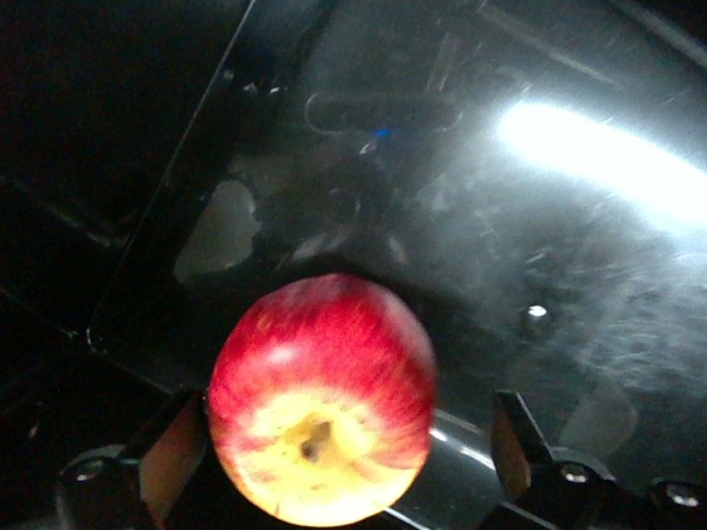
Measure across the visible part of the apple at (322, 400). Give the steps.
True span: about 6.5 cm
Edges: (208, 400), (434, 400)
Span in the image = 434 - 208 = 226 px
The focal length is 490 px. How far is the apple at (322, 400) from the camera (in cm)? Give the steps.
Depth = focal length * true span / span in the image = 490 * 6.5 / 226 = 14.1 cm
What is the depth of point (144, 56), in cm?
13.4
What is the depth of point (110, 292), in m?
0.20
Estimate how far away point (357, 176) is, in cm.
18.2
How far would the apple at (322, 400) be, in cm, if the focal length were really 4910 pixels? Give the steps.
Depth = focal length * true span / span in the image = 4910 * 6.5 / 226 = 141.2 cm
